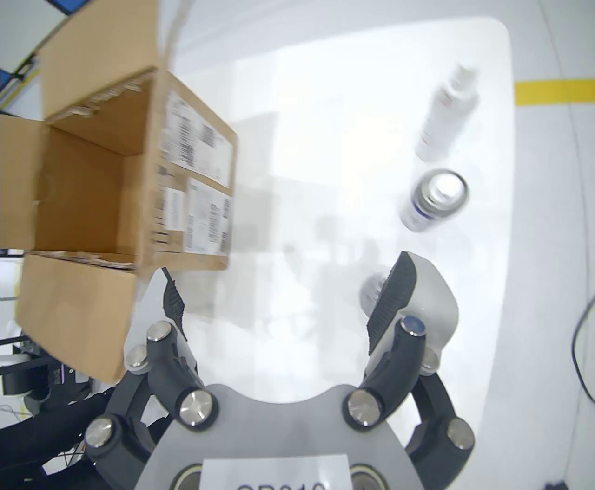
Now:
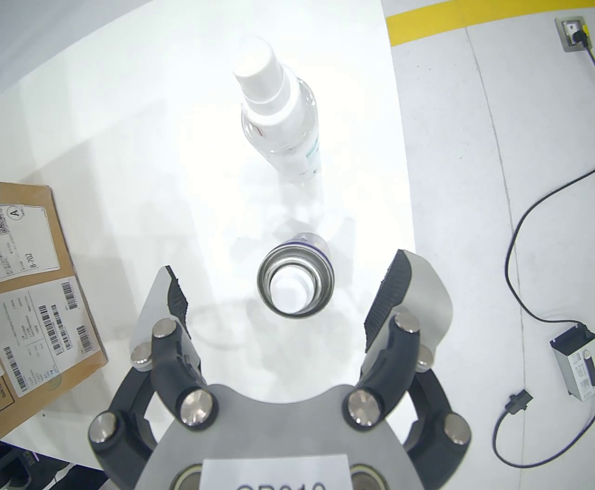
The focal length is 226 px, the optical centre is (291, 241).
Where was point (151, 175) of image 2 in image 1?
[316, 141]
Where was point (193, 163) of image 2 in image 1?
[348, 139]
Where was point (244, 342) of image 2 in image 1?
[344, 273]
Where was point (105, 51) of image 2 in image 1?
[308, 61]
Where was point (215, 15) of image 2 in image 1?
[391, 53]
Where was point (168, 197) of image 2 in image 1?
[323, 157]
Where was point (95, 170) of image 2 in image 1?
[276, 132]
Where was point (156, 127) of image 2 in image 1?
[330, 113]
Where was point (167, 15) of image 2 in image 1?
[357, 47]
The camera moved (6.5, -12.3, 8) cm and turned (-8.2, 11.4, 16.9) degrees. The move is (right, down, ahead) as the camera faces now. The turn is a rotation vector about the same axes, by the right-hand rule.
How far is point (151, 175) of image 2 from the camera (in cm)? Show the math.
Match in image 1: (316, 141)
Lens distortion: small
With the camera's turn undone = (316, 141) rotated by (8.2, -11.4, -16.9) degrees = (234, 102)
Disparity in x = 234 - 151 = 83 px
Pixels from centre = 234 - 291 = -57 px
Depth = (focal length · move right - pixels from centre · move ahead) / disparity = (226 · 6.5 - (-57) · 8) / 83 = (1469 - (-456)) / 83 = 1925 / 83 = 23.2 cm
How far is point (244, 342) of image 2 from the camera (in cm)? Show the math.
Match in image 1: (344, 273)
Lens distortion: small
With the camera's turn undone = (344, 273) rotated by (8.2, -11.4, -16.9) degrees = (301, 231)
Disparity in y = 231 - 342 = -111 px
Pixels from centre = 231 - 241 = -10 px
Depth = (focal length · move down - pixels from centre · move ahead) / disparity = (226 · (-12.3) - (-10) · 8) / (-111) = (-2779.8 - (-80)) / (-111) = -2699.8 / (-111) = 24.3 cm
